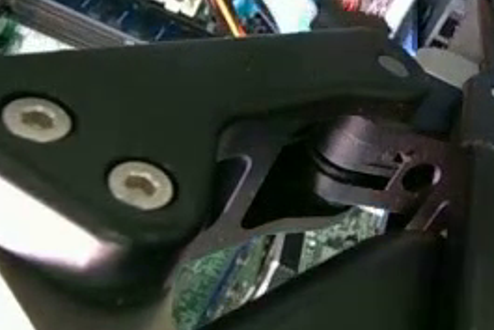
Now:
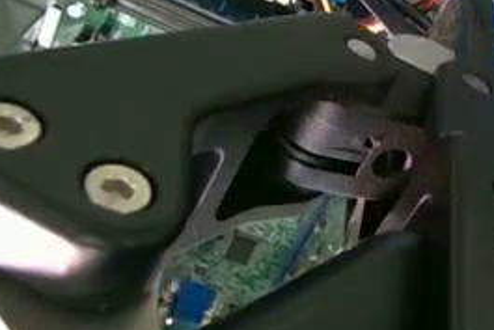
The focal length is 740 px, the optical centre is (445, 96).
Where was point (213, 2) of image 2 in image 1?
[112, 13]
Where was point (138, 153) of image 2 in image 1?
on the gripper
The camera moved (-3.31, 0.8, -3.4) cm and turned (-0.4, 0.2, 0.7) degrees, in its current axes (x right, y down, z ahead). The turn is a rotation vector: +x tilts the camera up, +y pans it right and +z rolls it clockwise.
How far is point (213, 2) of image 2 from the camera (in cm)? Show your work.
In image 1: (112, 13)
Lens distortion: small
Without the rotation = (112, 13) rotated by (0.4, -0.2, -0.7) degrees = (108, 12)
Parallax in x = 108 - 213 = -105 px
Pixels from centre = 108 - 445 = -337 px
Depth = (focal length · move right - pixels from centre · move ahead) / parallax = (740 · (-3.31) - (-337) · (-3.4)) / (-105) = (-2449.4 - 1145.8) / (-105) = -3595.2 / (-105) = 34.2 cm
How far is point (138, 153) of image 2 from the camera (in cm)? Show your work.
In image 1: it moves with the camera, so can't triangulate
Depth ≈ 7.3 cm
